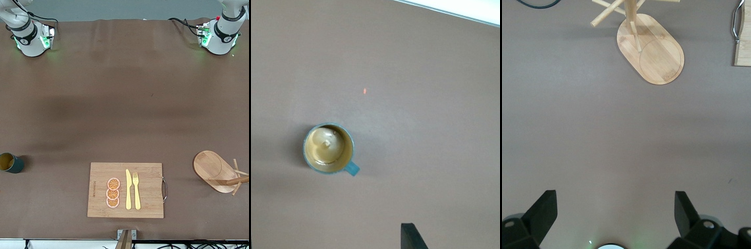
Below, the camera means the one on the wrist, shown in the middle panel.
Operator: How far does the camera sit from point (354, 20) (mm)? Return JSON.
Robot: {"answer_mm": 509}
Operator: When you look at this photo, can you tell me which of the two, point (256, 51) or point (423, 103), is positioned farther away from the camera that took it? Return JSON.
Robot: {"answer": "point (423, 103)"}
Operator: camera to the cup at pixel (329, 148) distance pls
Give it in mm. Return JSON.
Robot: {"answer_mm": 486}
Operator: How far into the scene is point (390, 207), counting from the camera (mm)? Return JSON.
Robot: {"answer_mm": 510}
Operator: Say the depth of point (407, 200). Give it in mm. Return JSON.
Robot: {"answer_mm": 519}
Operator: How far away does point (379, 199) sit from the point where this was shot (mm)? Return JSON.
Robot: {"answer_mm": 505}
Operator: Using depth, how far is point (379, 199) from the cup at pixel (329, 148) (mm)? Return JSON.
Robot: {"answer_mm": 142}
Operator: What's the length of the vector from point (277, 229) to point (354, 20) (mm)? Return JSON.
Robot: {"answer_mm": 431}
